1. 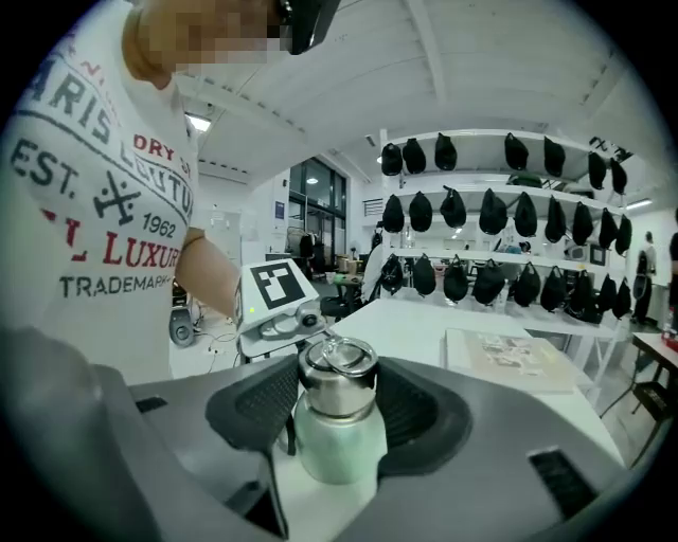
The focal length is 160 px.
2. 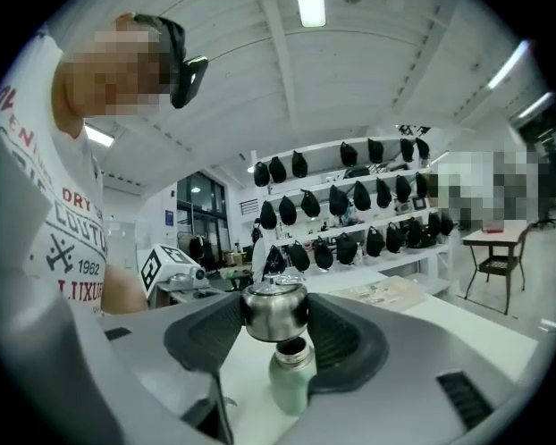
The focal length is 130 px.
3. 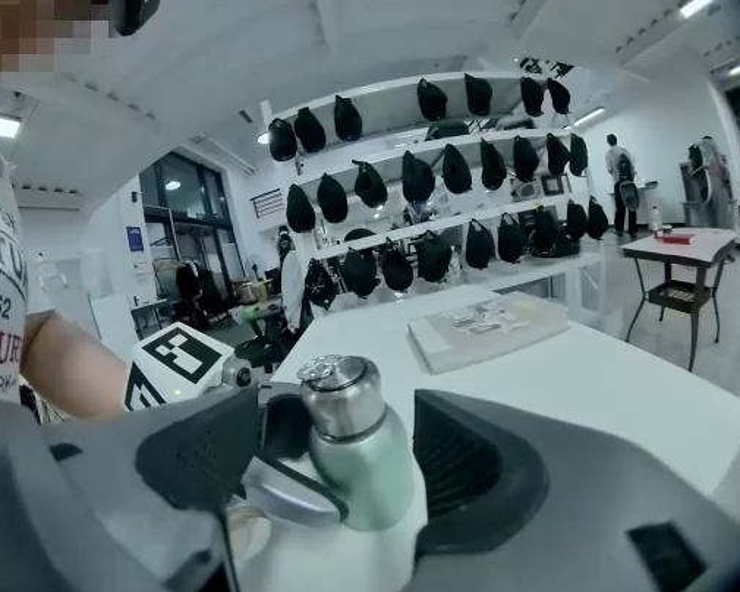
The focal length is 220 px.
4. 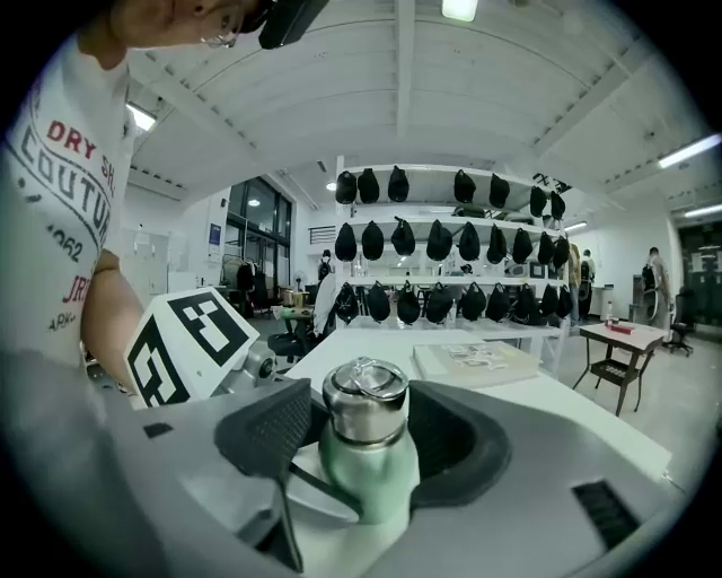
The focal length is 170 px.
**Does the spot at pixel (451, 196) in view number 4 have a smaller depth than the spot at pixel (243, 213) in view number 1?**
yes

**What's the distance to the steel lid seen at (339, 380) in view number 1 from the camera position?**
0.3 ft

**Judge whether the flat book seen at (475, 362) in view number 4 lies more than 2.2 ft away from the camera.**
no

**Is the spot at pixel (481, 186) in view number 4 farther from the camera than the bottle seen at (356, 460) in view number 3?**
yes

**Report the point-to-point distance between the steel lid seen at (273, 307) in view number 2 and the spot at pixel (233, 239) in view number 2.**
22.3 ft

